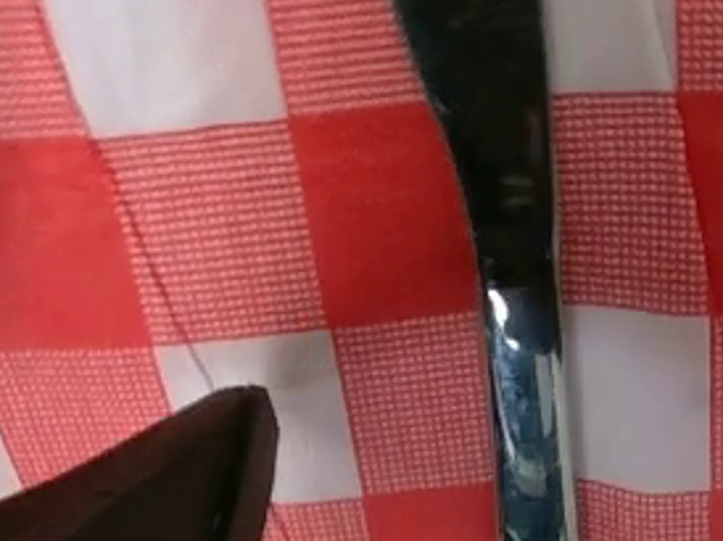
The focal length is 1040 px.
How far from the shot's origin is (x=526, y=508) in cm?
16.1

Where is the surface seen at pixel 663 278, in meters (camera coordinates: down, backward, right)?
(0.001, -0.142, 0.043)

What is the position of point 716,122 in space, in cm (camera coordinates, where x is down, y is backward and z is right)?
(-1.9, -13.0, 4.6)

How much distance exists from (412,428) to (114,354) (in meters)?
0.046

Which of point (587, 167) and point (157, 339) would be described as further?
point (157, 339)

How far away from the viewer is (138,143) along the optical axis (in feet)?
0.486

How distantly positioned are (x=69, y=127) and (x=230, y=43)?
2.6 centimetres

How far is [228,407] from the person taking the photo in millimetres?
147

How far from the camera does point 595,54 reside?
0.426 feet

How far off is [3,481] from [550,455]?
9.0cm

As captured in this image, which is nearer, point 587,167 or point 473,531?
point 587,167

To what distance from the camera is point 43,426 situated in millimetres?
174

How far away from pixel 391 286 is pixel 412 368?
0.014 metres

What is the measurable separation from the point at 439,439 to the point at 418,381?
0.011 meters

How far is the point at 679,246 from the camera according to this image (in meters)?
0.139

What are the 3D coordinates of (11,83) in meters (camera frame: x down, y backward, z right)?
(-0.025, -0.147, -0.045)

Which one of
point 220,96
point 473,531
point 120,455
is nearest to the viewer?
point 120,455

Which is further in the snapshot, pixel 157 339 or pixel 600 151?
pixel 157 339

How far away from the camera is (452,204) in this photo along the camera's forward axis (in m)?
0.144

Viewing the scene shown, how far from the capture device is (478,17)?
13.0cm

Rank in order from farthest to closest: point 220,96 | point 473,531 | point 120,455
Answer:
point 473,531, point 220,96, point 120,455

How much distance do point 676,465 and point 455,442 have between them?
35 mm

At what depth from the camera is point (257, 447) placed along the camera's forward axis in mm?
156
